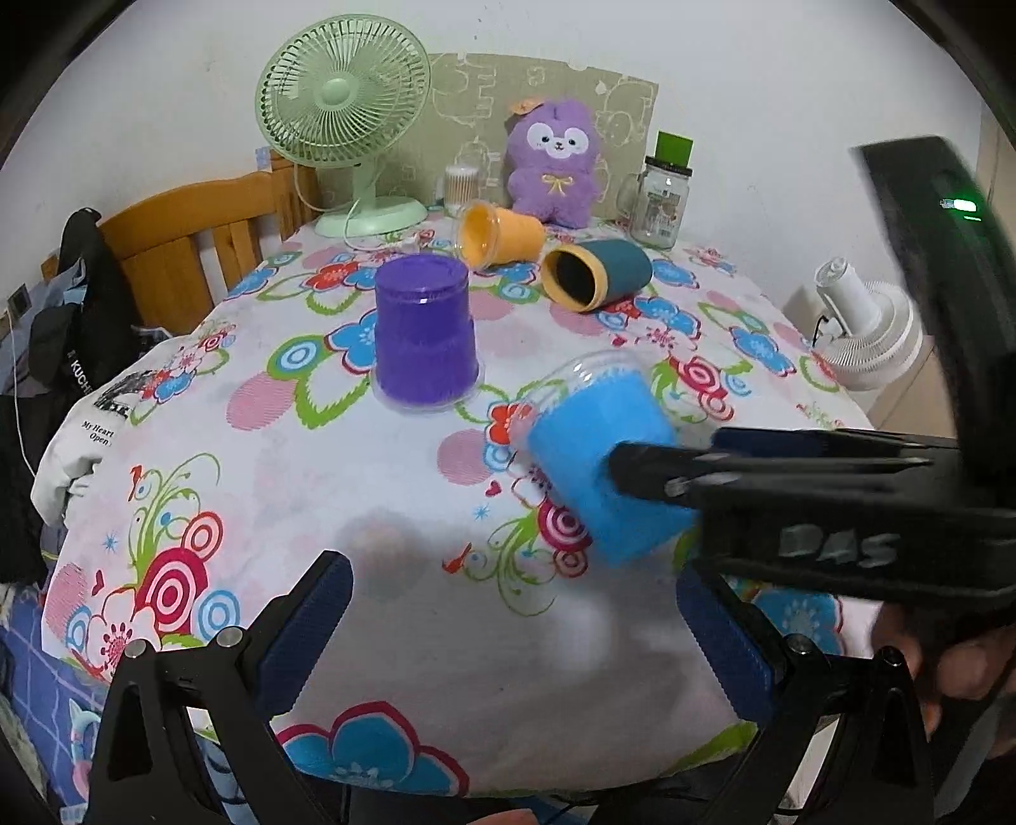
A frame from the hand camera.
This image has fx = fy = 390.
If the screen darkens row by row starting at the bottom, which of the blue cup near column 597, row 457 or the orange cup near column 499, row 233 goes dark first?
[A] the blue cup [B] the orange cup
[A] the blue cup
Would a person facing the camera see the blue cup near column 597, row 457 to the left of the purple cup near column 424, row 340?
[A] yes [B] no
[A] yes
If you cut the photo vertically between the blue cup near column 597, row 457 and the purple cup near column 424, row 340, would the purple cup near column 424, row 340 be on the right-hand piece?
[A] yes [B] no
[B] no
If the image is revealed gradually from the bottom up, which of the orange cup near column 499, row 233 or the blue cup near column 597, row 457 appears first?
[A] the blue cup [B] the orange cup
[A] the blue cup
